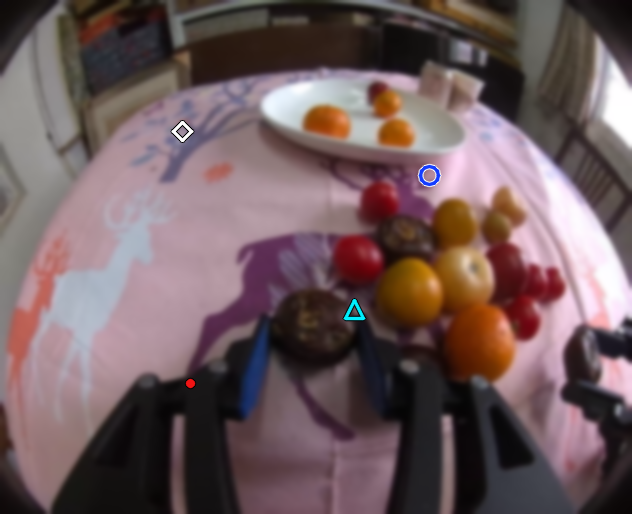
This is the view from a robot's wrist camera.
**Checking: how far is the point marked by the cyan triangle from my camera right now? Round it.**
~5 inches.

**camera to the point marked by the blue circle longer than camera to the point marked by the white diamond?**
No.

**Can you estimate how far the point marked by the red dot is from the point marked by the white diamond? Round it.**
~14 inches.

